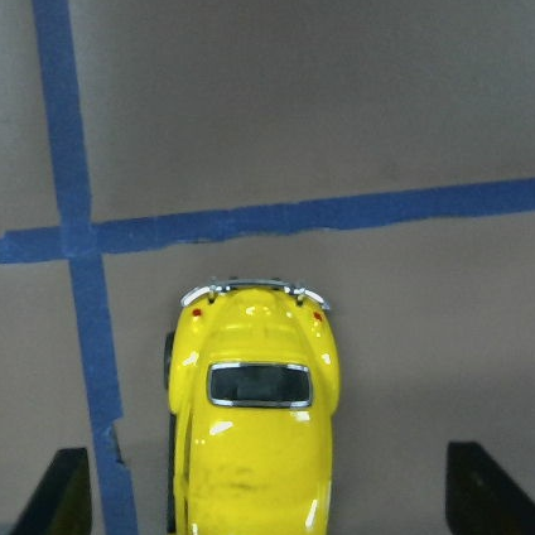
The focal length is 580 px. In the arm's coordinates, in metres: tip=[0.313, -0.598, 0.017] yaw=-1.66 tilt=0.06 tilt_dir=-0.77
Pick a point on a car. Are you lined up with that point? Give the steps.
Car: at (250, 366)
Where the gripper would land: (265, 461)
Gap right in the image ≈ -0.005 m
Gap up in the image ≈ 0.030 m
Image right, in the arm's axes = (cos(yaw), sin(yaw)) = (cos(-1.66), sin(-1.66)) = (-0.089, -0.996)
Image up, in the arm's axes = (-sin(yaw), cos(yaw)) = (0.996, -0.089)
Move = gap right * image right + gap up * image up = -0.005 * (-0.089, -0.996) + 0.030 * (0.996, -0.089) = (0.030, 0.002) m
Goal = tip + move = (0.313, -0.598) + (0.030, 0.002) = (0.343, -0.596) m
Distance to move = sqrt(0.030^2 + 0.002^2) = 0.030 m
Lined up (within 0.02 m)? 0.030 >= 0.02, so no
